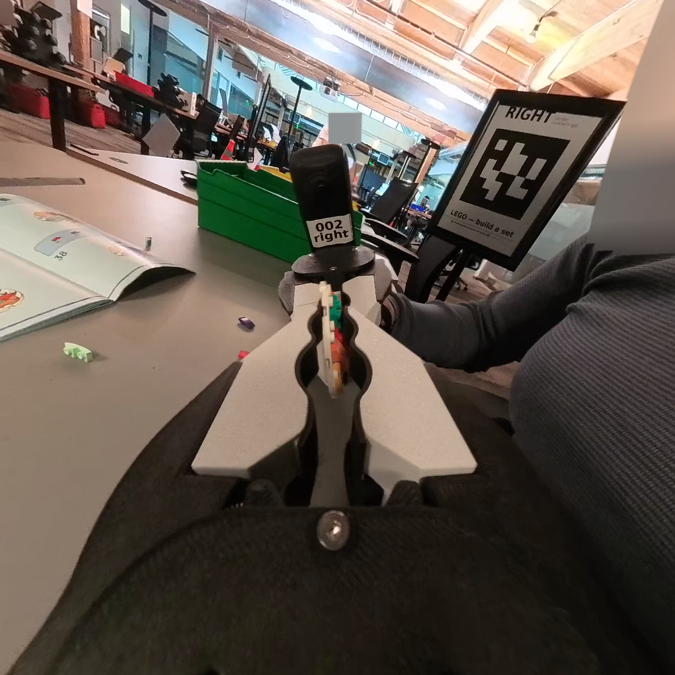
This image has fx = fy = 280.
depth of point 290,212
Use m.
Approximately 0.460 metres.
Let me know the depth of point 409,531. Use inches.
Estimated at 2.0 inches.
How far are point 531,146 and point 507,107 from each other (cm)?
About 10.7 centimetres, straight-line.
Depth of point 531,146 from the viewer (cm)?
I'd say 57.9 centimetres.
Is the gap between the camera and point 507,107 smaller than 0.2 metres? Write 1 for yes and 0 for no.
0
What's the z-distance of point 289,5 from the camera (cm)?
It's roughly 426.5 centimetres from the lens.
